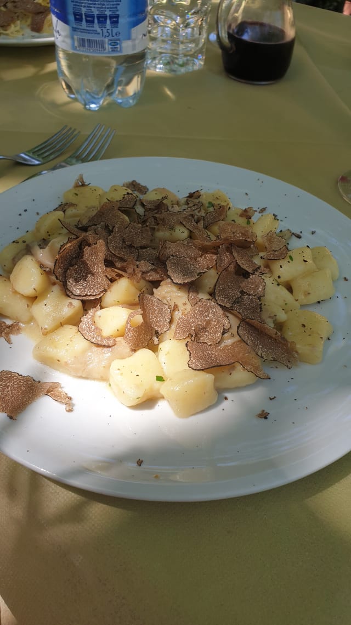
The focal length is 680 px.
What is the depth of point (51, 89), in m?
0.654
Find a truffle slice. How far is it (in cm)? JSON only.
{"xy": [224, 357], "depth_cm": 39.2}
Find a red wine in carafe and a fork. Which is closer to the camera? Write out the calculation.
Red wine in carafe: at (257, 52), depth ≈ 64.1 cm
Fork: at (86, 149), depth ≈ 55.9 cm
Comparison: 55.9 < 64.1
Answer: fork
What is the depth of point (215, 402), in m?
0.384
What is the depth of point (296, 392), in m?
0.390
